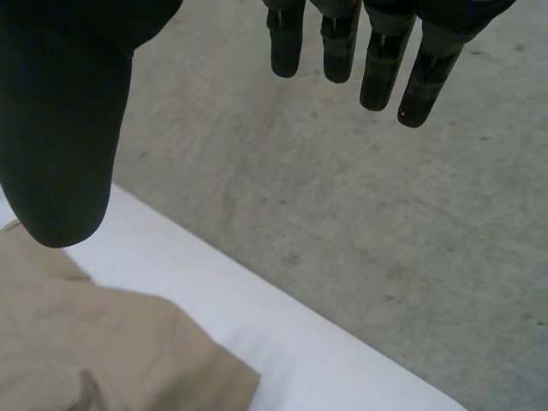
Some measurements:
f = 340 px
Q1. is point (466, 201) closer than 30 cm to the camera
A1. No.

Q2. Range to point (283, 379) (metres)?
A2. Approximately 0.504 m.

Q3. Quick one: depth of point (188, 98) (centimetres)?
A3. Approximately 73.9 cm.

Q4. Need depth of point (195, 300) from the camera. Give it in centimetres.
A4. Approximately 56.8 cm.

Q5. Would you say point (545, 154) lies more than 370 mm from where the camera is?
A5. Yes.

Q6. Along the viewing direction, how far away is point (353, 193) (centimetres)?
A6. Approximately 65.8 cm.

